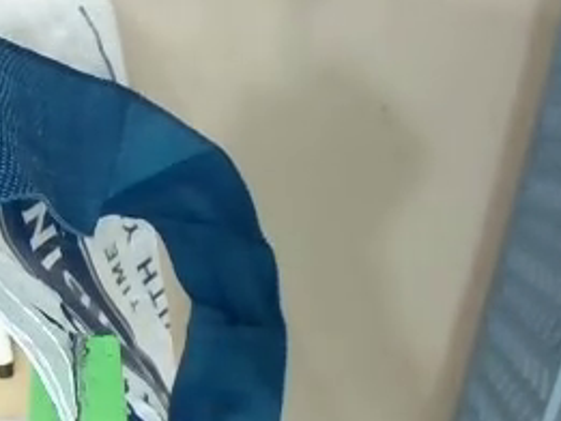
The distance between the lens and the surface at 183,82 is 28.7 cm.
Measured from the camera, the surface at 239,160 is 29.2 cm away.
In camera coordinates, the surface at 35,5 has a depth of 26.4 cm.
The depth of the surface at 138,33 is 28.3 cm.
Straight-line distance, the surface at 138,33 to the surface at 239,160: 6.1 cm.
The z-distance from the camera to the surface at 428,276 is 30.7 cm.
